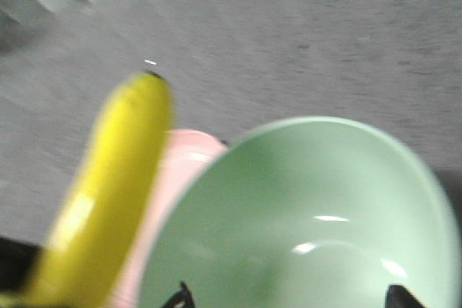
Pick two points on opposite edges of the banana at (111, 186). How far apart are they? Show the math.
Actual span ≈ 13.9 cm
Endpoints: (58, 307), (160, 77)
Span in the image = √((160 - 58)² + (307 - 77)²) = 252 px
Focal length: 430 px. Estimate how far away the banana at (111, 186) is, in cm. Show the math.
Distance = focal length · actual span / span in the image = 430 · 13.9 / 252 = 23.7 cm
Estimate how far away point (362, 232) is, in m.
0.30
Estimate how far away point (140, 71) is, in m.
0.65
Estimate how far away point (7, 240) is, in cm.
23.5
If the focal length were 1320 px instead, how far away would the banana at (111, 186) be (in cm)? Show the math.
Distance = focal length · actual span / span in the image = 1320 · 13.9 / 252 = 72.8 cm
